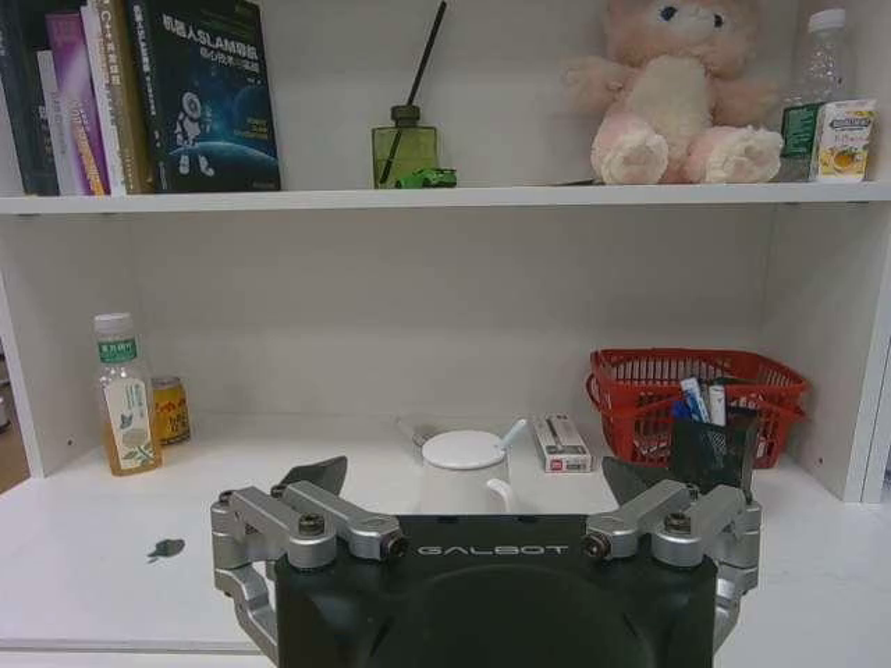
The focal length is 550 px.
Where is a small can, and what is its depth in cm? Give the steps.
Pixel: (170, 411)
Edges: (166, 378), (174, 443)
Apparent size = √((174 - 166)² + (443 - 378)²) = 65 px
Physical size ≈ 9.3 cm
Depth = focal length · physical size / apparent size = 550 · 9.3 / 65 = 78.7 cm
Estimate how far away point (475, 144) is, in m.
0.779
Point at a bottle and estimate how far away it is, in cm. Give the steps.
Pixel: (121, 395)
Edges: (114, 314), (137, 472)
Apparent size = √((137 - 114)² + (472 - 314)²) = 160 px
Physical size ≈ 20.5 cm
Depth = focal length · physical size / apparent size = 550 · 20.5 / 160 = 70.5 cm
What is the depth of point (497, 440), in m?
0.554
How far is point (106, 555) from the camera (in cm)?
52.0
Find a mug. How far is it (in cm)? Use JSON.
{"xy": [465, 475], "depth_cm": 50.6}
